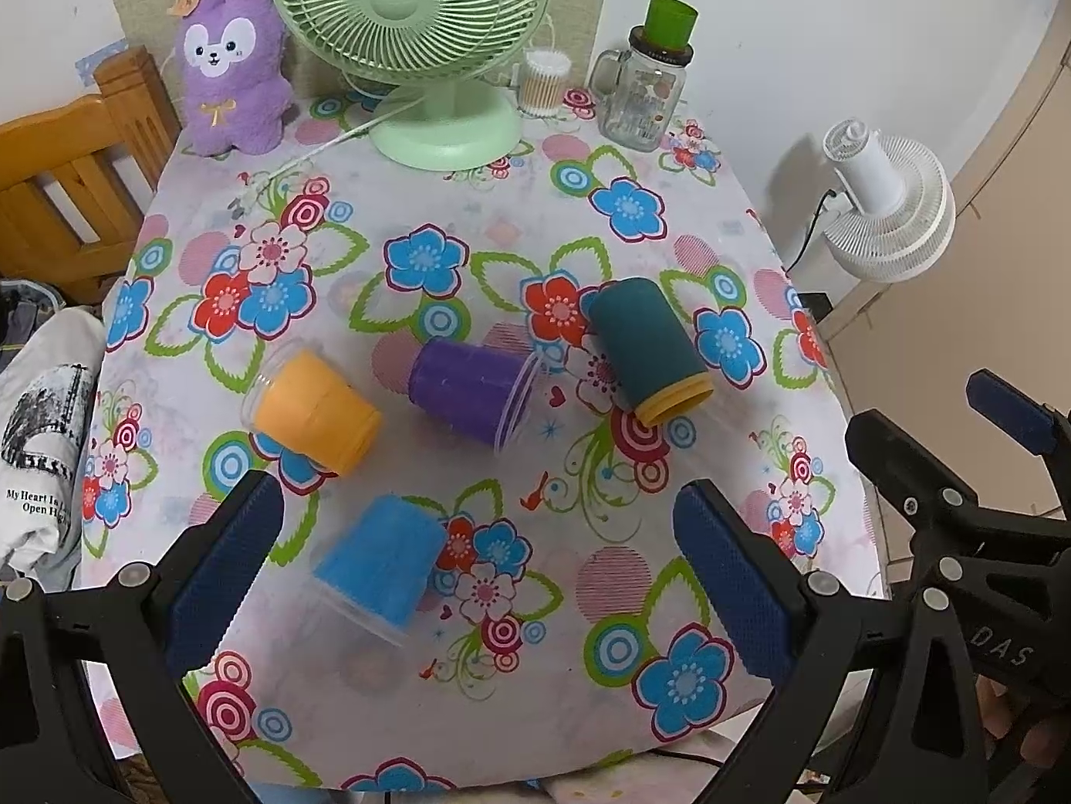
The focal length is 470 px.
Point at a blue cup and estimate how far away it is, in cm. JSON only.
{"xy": [381, 562], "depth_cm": 24.4}
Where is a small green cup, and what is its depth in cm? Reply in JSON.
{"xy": [670, 20], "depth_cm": 36.9}
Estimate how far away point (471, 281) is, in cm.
40.7
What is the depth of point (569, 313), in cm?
39.9
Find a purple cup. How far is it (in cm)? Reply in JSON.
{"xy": [472, 392], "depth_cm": 29.5}
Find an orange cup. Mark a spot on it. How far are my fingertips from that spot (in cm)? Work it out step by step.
Where the fingertips would meet: at (474, 462), depth ≈ 13.1 cm
Orange cup: at (315, 409), depth ≈ 28.7 cm
Forward = object depth - fingertip depth = 28.7 - 13.1 = 15.6 cm
Right of the fingertips ≈ -10.1 cm
Down from the fingertips ≈ 1.0 cm
Total distance = √(forward² + right² + down²) = √(15.6² + (-10.1)² + 1.0²) = 18.6 cm
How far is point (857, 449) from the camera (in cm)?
10.8
